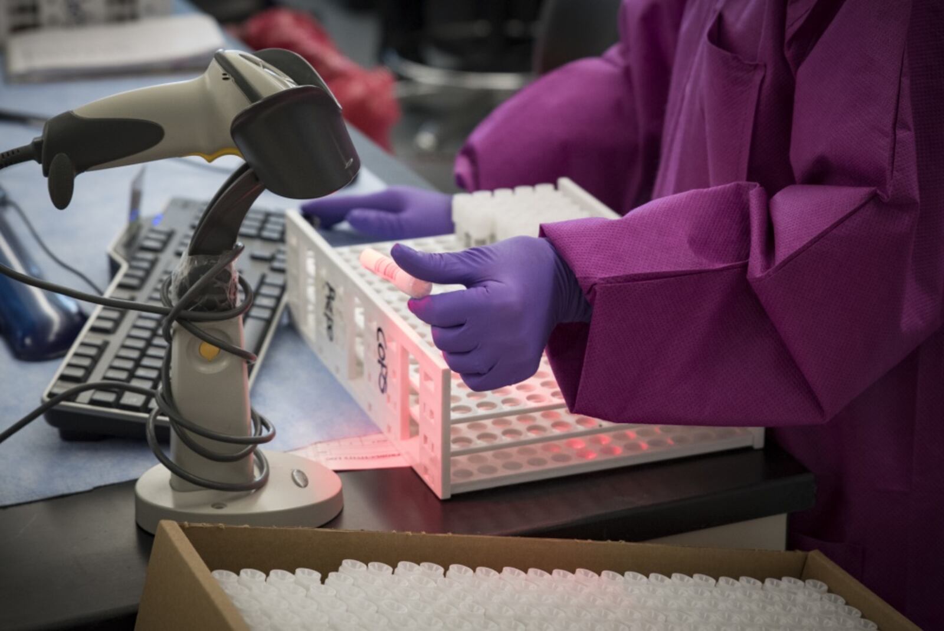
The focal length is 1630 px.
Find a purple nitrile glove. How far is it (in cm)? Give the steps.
Pixel: (495, 306)
Edges: (409, 302), (590, 311)
Apparent span = √((590 − 409)² + (311 − 302)²) = 181 px
Actual span ≈ 10.9 cm
Distance from the camera = focal length × actual span ÷ apparent span = 1630 × 10.9 ÷ 181 = 98.2 cm
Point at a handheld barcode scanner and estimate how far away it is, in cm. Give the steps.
Pixel: (212, 127)
Edges: (33, 144), (342, 122)
Apparent span = √((342 − 33)² + (144 − 122)²) = 310 px
Actual span ≈ 17.2 cm
Distance from the camera = focal length × actual span ÷ apparent span = 1630 × 17.2 ÷ 310 = 90.4 cm
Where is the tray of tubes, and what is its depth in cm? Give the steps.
Pixel: (429, 386)
Edges: (290, 258), (758, 447)
Apparent span = √((758 − 290)² + (447 − 258)²) = 505 px
Actual span ≈ 33.0 cm
Distance from the camera = focal length × actual span ÷ apparent span = 1630 × 33.0 ÷ 505 = 106.5 cm
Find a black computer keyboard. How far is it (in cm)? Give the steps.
Pixel: (141, 330)
Edges: (54, 425), (265, 210)
Apparent span = √((265 − 54)² + (425 − 210)²) = 301 px
Actual span ≈ 21.5 cm
Distance from the camera = focal length × actual span ÷ apparent span = 1630 × 21.5 ÷ 301 = 116.4 cm
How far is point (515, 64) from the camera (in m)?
3.083
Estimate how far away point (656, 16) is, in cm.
132.3
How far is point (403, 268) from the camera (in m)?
0.972
